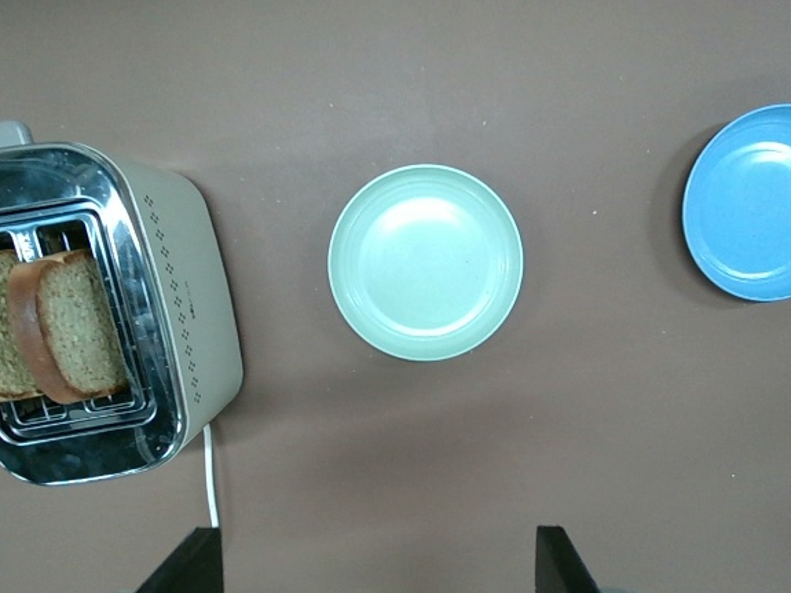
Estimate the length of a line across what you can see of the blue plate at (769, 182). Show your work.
True size ≈ 19.6 cm
Edge pixels: (766, 108), (766, 300)
Size in pixels = 300 - 108 = 192 px
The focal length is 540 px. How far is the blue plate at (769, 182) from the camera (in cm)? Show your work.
Distance from the camera = focal length × true size / size in pixels = 540 × 19.6 / 192 = 55.1 cm
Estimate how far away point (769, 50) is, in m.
0.537
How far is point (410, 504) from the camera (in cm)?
61.3
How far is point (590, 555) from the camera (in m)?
0.632
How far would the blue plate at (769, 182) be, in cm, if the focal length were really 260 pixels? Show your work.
Distance from the camera = focal length × true size / size in pixels = 260 × 19.6 / 192 = 26.5 cm
